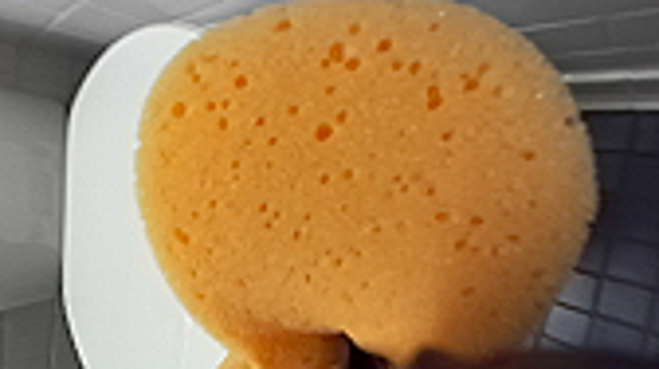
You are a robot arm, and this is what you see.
Query: Judging from the image, how far is the spot at pixel (x=621, y=92) from the spot at pixel (x=49, y=111) (centimeters)? Return JSON.
Result: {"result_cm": 80.2}
Query: Judging from the image, how far is the spot at pixel (x=41, y=198) from the spot at pixel (x=645, y=261) (centimeters)? Return JSON.
Result: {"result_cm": 81.7}
Query: Judging from the image, how far is the spot at pixel (x=609, y=162) from the spot at pixel (x=598, y=292) (centimeters)? Return JSON.
Result: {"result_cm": 17.0}
Query: How do the spot at pixel (x=33, y=327) and the spot at pixel (x=645, y=261) compare, which is closer to the camera? Return JSON.
Result: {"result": "spot at pixel (x=645, y=261)"}
